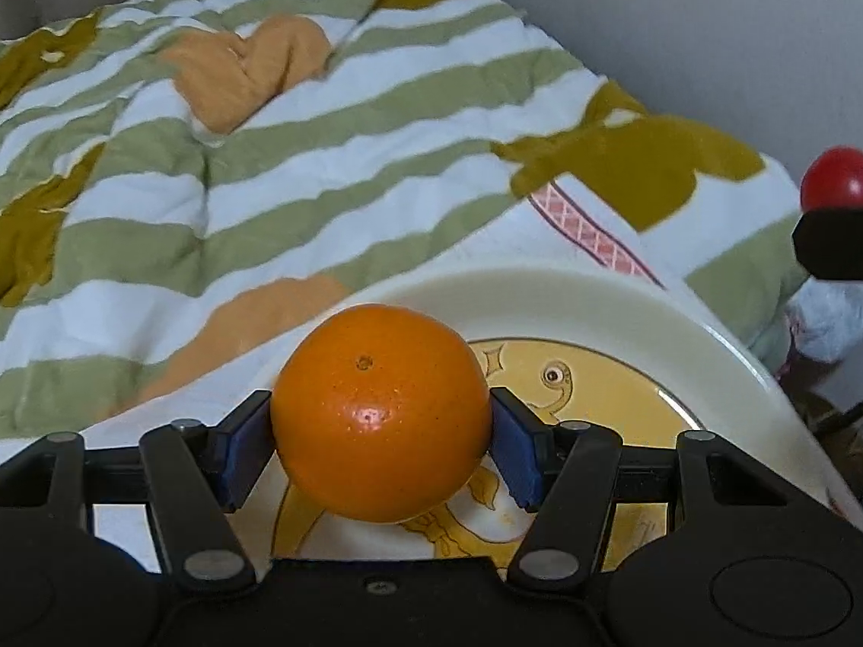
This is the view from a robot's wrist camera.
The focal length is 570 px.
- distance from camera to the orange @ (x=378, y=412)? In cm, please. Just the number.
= 12
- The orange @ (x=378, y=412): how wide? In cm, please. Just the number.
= 5
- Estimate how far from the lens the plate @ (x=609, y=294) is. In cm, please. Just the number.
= 19
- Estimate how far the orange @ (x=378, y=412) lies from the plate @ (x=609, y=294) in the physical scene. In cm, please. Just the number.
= 11
